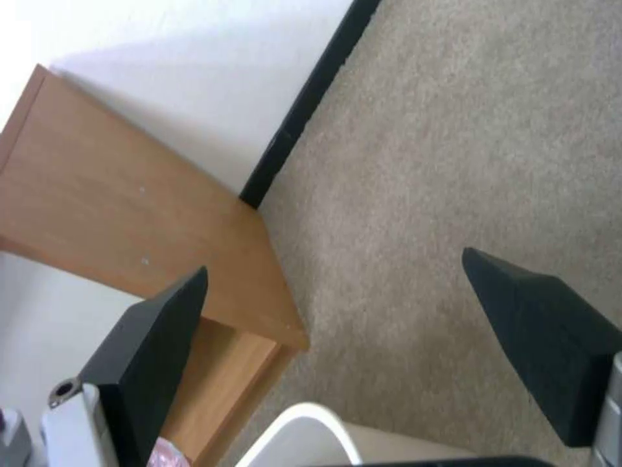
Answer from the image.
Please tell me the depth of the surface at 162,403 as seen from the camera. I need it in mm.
90 millimeters

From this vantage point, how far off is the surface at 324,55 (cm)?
68 centimeters

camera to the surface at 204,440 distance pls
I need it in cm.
56 centimeters

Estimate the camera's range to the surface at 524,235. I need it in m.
0.38 meters

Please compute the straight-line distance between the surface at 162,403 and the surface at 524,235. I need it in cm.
42 centimeters

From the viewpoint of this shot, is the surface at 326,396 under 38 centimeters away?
no

